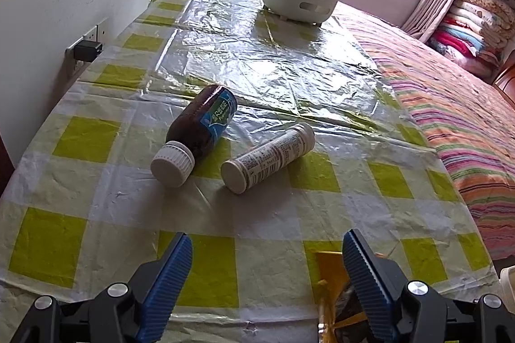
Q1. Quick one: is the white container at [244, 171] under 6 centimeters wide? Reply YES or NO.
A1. YES

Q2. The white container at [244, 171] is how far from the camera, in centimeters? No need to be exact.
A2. about 22 centimeters

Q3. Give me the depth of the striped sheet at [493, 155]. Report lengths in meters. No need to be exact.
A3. about 0.53 meters

